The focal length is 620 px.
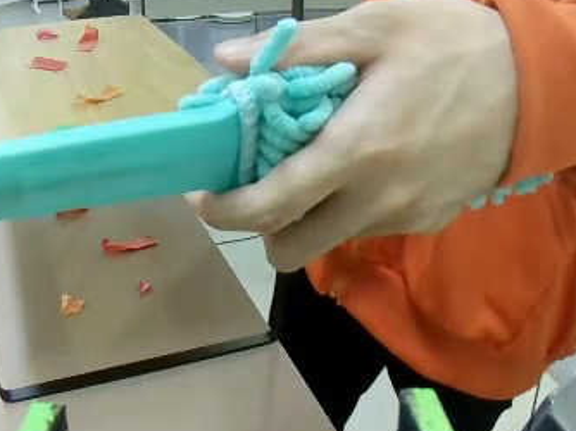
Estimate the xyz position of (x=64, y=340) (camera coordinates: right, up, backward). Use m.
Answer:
(-0.167, -0.095, -0.444)

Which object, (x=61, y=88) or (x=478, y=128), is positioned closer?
(x=478, y=128)

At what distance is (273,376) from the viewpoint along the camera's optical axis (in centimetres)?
43.2

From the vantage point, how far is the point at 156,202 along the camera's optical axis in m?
0.63

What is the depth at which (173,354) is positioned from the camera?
0.43 meters

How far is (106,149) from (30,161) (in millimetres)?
25

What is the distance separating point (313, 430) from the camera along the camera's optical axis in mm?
391

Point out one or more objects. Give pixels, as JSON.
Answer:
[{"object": "teal duster", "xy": [42, 166]}]

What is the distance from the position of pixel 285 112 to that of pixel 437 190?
65mm

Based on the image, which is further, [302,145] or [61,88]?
[61,88]

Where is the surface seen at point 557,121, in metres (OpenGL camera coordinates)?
(0.106, 0.036, -0.226)

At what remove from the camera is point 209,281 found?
522mm

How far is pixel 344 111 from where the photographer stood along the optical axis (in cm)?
21.6

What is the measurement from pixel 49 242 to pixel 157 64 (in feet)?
0.65

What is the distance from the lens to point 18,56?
532 millimetres

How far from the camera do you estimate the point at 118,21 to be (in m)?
0.65

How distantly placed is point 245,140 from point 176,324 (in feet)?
0.94

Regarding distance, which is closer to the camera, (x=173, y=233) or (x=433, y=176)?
(x=433, y=176)
